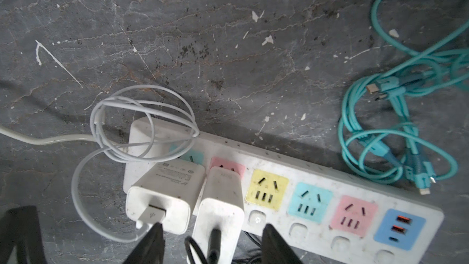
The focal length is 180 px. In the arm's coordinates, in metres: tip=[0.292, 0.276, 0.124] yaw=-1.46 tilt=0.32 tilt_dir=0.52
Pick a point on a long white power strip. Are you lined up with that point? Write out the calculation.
Long white power strip: at (361, 254)
Where the gripper would land: (217, 198)
Offset right in the picture ≈ 0.136 m
Offset up in the picture ≈ -0.079 m
Picture right, in the arm's axes = (cos(yaw), sin(yaw)) = (cos(-1.46), sin(-1.46)) = (0.111, -0.994)
Picture up, in the arm's axes = (-sin(yaw), cos(yaw)) = (0.994, 0.111)
Move = offset right · picture right + offset up · picture up = 0.136 · (0.111, -0.994) + (-0.079) · (0.994, 0.111) = (-0.063, -0.144) m
Goal = tip + move = (0.292, 0.276) + (-0.063, -0.144) = (0.229, 0.132) m
Length of the move = √((-0.063)² + (-0.144)²) = 0.157 m
Lined up (within 0.02 m)? 0.157 ≥ 0.02, so no
